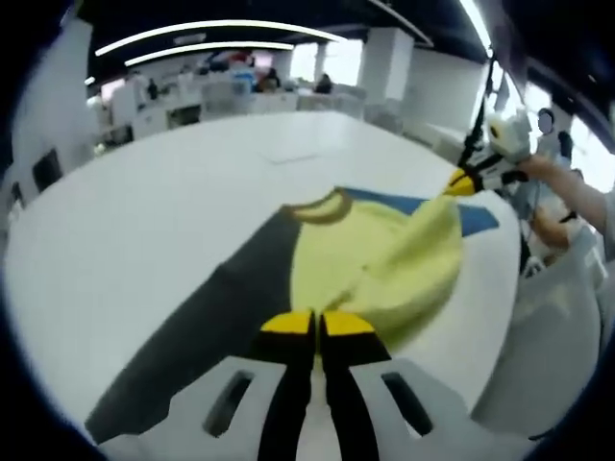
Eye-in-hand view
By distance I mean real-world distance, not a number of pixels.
- Tell me how far it is between the spot at pixel (x=325, y=106) and the spot at pixel (x=444, y=86). No need to be exact.
- 3.3 meters
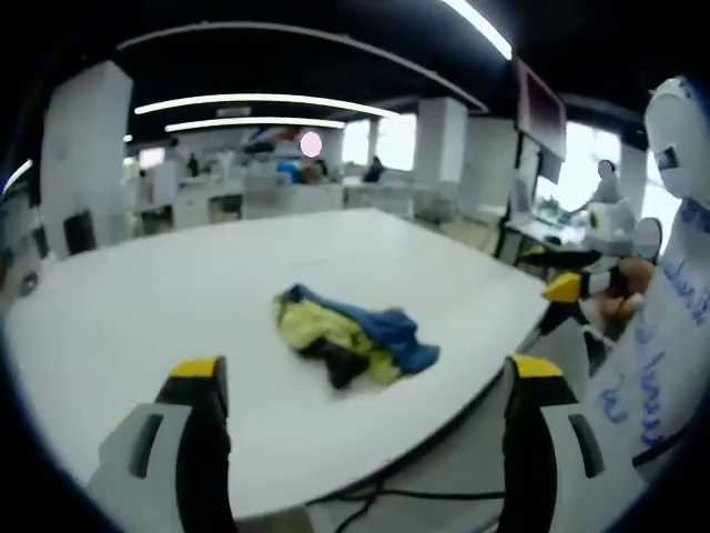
- Tell me how far it is between the spot at pixel (x=221, y=108) and the spot at pixel (x=464, y=308). No need to be exact.
- 6.8 meters
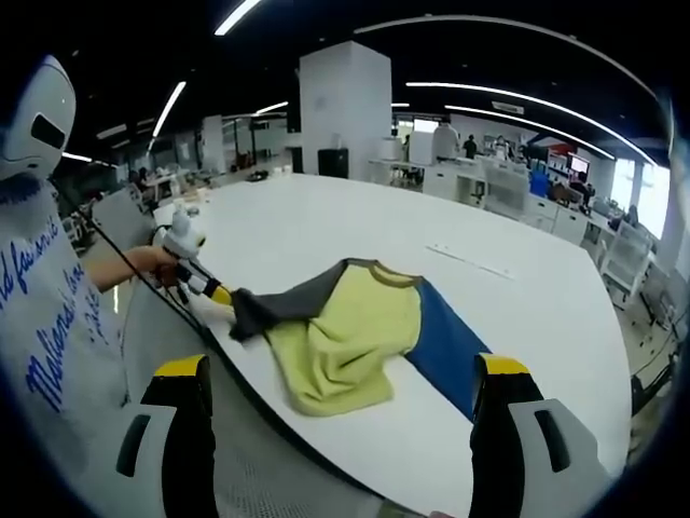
- Tell me how far it is between the spot at pixel (x=399, y=384) and the spot at pixel (x=209, y=153). No need to be exact.
- 6.9 meters
